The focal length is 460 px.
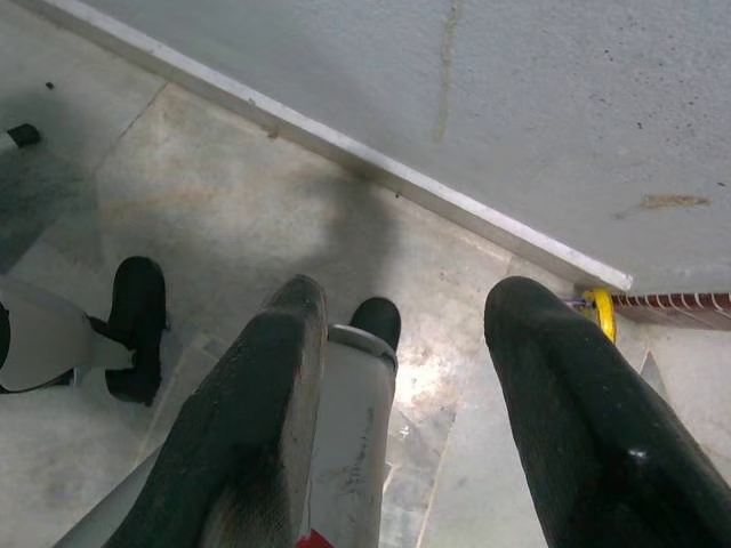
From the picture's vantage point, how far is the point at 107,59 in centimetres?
62.1

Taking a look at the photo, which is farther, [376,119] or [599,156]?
[376,119]

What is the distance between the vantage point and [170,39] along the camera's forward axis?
1.651 ft

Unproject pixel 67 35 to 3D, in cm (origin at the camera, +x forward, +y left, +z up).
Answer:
(60.9, 40.5, 31.1)

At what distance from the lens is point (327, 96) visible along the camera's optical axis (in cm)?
43.6

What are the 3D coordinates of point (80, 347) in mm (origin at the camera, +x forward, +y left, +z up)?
(463, 295, -82)

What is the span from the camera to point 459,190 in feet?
1.698

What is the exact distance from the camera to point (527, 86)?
267 mm

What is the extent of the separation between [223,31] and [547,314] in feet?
1.405

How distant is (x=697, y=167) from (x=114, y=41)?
62.8cm

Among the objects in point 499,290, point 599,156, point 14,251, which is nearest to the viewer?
point 499,290

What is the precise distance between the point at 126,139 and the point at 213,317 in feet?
0.949

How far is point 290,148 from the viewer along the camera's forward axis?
0.638 meters

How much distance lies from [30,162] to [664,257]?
0.813 metres

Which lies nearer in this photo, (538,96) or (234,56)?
(538,96)

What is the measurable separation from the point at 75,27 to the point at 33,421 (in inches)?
20.60

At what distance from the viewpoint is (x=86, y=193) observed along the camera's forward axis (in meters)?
0.656

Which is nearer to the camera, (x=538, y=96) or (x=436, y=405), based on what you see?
(x=538, y=96)

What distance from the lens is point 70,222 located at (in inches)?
26.39

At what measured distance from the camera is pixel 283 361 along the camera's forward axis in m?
0.066

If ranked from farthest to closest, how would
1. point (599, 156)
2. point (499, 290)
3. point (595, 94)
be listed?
point (599, 156), point (595, 94), point (499, 290)

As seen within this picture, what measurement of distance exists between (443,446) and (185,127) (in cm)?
57.0

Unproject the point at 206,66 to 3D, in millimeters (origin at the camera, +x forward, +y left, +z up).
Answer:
(528, 189, 233)
